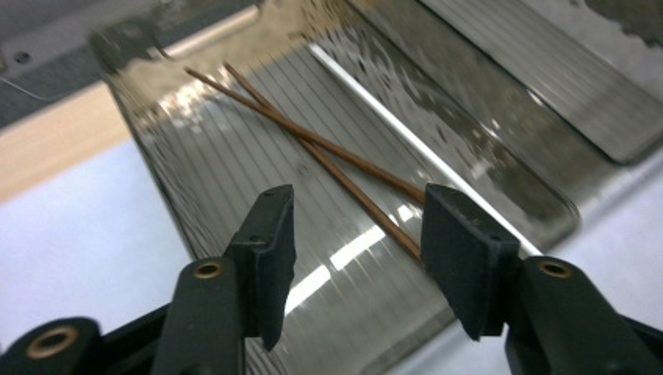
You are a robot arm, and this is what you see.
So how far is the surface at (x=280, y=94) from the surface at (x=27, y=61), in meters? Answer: Looks like 1.452 m.
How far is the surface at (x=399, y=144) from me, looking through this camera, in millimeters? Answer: Roughly 250 mm.
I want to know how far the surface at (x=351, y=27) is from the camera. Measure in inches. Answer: It's 10.6 in away.
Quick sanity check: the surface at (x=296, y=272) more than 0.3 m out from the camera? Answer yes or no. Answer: no
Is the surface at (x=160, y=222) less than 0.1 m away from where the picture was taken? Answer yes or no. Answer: no
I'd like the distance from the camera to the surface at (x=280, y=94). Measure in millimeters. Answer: The camera is 276 mm from the surface at (x=280, y=94).
